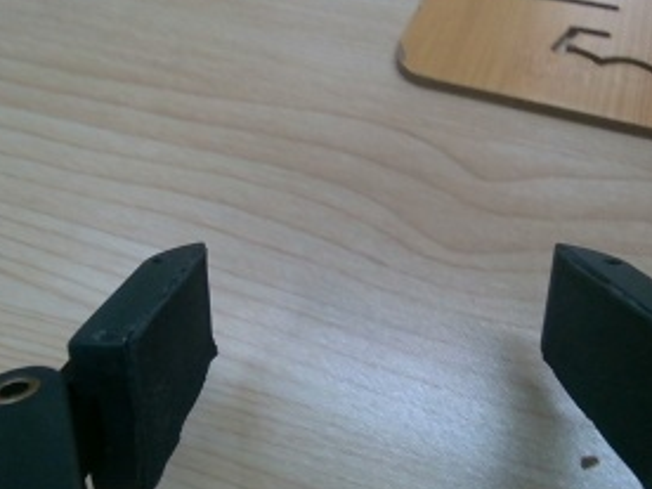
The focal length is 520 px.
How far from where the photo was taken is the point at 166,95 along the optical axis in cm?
17.1

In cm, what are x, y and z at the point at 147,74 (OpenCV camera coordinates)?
(-6.1, -5.9, 17.8)

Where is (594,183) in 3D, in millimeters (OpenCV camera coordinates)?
(73, -17, 138)

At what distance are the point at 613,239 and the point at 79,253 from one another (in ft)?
0.462

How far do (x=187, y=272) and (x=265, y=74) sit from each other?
10.8 cm

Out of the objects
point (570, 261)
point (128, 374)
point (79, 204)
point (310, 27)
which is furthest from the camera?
point (310, 27)

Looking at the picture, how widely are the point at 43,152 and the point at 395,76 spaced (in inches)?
4.50

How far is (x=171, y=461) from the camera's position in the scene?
11.0 cm

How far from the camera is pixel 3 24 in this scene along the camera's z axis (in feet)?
0.661

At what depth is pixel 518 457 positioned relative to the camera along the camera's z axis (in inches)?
4.11

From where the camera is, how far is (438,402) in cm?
11.2

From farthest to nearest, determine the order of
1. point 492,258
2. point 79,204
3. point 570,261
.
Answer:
point 79,204 > point 492,258 > point 570,261

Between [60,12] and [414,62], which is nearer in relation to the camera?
[414,62]

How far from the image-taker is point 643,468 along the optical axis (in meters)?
0.071

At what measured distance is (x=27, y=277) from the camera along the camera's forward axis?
0.451 feet

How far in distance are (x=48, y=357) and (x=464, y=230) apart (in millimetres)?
108

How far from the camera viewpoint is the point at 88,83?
0.583ft

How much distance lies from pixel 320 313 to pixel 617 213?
8.2 cm

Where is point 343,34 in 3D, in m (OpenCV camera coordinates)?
(0.006, -0.074, 0.180)

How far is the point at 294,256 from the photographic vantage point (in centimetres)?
13.4

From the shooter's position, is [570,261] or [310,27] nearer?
[570,261]

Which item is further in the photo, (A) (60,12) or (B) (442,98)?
(A) (60,12)

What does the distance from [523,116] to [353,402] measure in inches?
3.90
